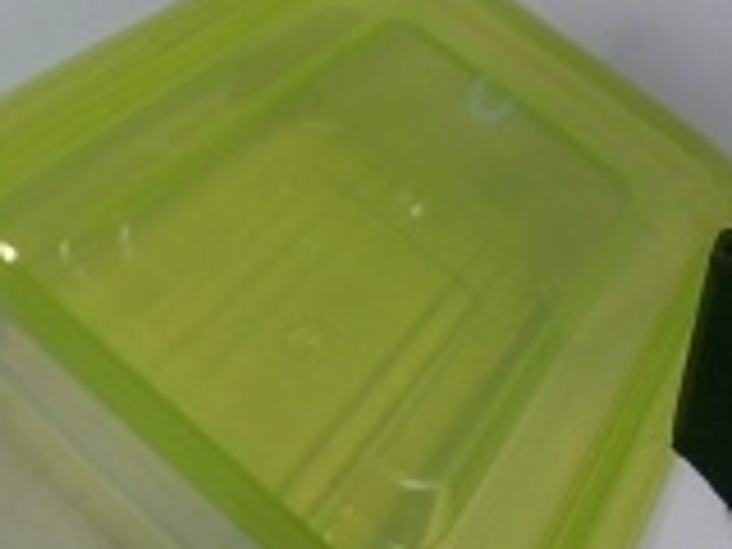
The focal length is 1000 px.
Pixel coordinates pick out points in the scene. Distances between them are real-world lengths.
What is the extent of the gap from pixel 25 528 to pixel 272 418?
54 millimetres

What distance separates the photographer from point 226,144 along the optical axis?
236mm

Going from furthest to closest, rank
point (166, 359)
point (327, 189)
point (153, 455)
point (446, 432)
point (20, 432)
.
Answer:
1. point (327, 189)
2. point (446, 432)
3. point (166, 359)
4. point (20, 432)
5. point (153, 455)

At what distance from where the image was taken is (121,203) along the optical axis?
0.687ft

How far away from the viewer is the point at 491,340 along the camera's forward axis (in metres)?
0.236

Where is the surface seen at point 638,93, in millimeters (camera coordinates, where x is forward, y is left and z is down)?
(231, -57, -39)

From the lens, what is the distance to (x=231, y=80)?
24.5cm

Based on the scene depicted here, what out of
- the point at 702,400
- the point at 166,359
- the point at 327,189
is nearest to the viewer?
the point at 702,400

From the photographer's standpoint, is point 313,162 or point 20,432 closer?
point 20,432

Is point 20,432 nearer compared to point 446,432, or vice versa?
point 20,432

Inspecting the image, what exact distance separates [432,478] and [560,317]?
0.210 feet

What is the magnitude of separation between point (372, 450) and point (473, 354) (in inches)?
1.59

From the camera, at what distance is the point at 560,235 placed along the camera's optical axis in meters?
0.269

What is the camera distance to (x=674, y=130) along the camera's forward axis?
0.748 ft

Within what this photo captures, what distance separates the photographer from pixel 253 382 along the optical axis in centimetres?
19.7

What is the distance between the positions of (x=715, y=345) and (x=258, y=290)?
0.129 metres

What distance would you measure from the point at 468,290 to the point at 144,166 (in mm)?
82

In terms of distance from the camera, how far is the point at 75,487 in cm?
16.7

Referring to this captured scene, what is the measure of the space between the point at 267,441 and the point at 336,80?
0.381ft

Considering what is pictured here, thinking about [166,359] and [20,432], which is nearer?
[20,432]

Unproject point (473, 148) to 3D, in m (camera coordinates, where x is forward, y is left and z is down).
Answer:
(0.276, -0.027, -0.034)

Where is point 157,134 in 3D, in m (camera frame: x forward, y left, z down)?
(0.225, 0.048, -0.032)

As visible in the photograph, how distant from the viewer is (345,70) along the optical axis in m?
0.274
